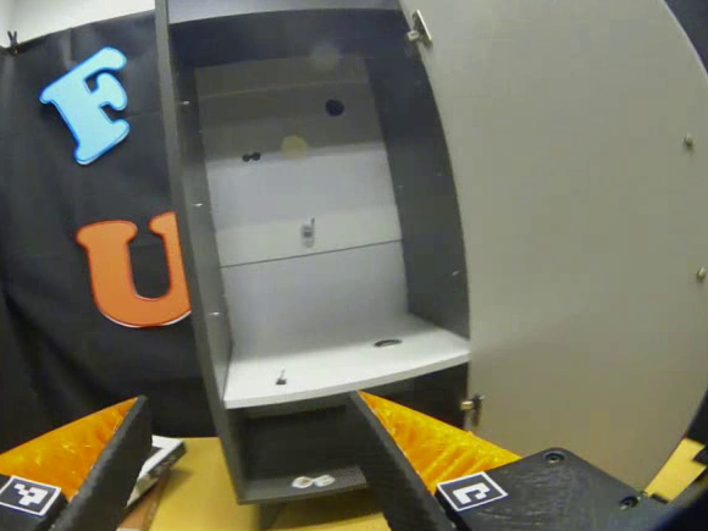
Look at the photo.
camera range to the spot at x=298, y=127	66.7 centimetres
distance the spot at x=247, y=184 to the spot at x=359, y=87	31.5 centimetres
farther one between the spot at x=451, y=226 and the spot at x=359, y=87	the spot at x=359, y=87
